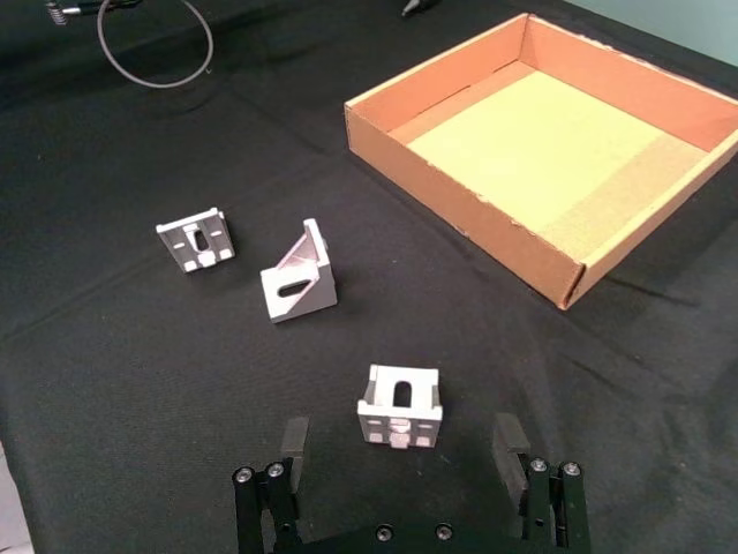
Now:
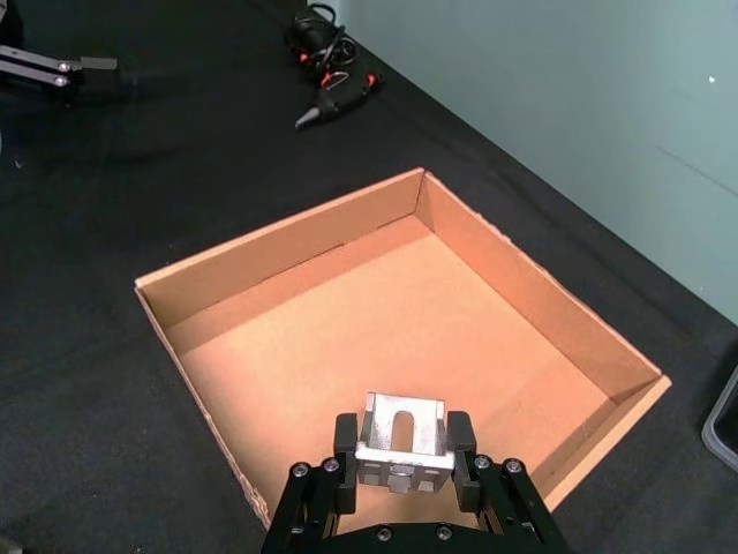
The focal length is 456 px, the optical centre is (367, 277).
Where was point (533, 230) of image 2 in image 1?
hidden
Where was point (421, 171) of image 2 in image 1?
[525, 15]
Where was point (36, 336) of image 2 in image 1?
[273, 164]
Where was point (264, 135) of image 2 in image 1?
[379, 26]
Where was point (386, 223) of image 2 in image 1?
[499, 68]
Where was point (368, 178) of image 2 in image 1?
hidden
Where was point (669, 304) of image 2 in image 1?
out of view
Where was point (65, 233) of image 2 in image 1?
[262, 107]
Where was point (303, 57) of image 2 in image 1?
out of view
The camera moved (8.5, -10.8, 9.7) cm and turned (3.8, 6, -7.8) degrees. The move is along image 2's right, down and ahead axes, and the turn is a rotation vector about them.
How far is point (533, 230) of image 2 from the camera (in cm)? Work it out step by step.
In image 1: hidden, so can't triangulate
Depth ≈ 35.7 cm
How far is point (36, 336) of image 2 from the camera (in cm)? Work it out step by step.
In image 1: (273, 164)
Lens distortion: small
Corrected for the turn = (273, 164) rotated by (-3.8, -6, 7.8) degrees = (238, 178)
Parallax in x = 238 − 36 = 202 px
Pixels from centre = 238 − 367 = -129 px
Depth = (focal length × move right − pixels from centre × move ahead) / parallax = (456 × 8.5 − (-129) × 9.7) / 202 = (3876 − (-1251.3)) / 202 = 5127.3 / 202 = 25.4 cm
